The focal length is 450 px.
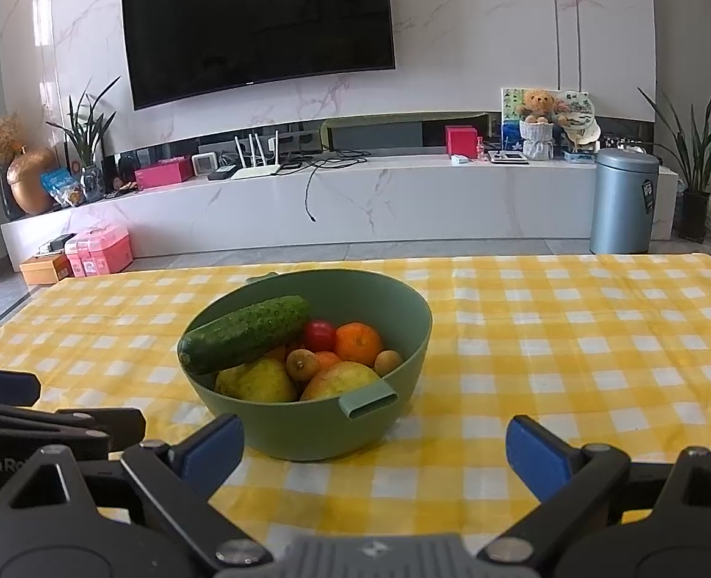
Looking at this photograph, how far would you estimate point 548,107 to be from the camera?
5.471ft

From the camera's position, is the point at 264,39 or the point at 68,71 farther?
the point at 68,71

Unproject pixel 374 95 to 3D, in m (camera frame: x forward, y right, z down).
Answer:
(1.819, 0.073, -0.819)

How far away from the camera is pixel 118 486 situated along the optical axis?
7.7 cm

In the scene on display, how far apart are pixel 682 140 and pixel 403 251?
1342 millimetres

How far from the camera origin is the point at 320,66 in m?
1.702

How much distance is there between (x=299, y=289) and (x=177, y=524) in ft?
1.218

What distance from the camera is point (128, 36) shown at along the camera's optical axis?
5.543 ft

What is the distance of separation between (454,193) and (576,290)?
1.256 m

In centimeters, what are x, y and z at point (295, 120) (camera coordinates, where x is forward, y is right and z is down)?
(190.7, -26.9, -73.9)

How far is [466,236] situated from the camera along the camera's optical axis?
5.809 feet

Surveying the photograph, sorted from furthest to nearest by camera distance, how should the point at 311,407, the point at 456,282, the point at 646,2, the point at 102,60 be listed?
1. the point at 102,60
2. the point at 646,2
3. the point at 456,282
4. the point at 311,407

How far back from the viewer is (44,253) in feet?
6.414

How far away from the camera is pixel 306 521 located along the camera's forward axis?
26.9cm

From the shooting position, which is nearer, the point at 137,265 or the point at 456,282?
the point at 456,282

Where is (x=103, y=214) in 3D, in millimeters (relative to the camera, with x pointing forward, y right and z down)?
(1940, -1208, -367)

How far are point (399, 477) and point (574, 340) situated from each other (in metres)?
0.241

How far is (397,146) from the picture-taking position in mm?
1953

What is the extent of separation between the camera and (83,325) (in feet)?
1.824

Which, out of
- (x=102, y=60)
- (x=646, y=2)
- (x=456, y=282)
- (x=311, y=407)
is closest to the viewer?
(x=311, y=407)

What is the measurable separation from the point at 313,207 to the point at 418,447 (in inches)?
61.31

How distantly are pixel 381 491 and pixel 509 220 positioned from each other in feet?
5.245

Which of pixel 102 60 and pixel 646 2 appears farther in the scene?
pixel 102 60
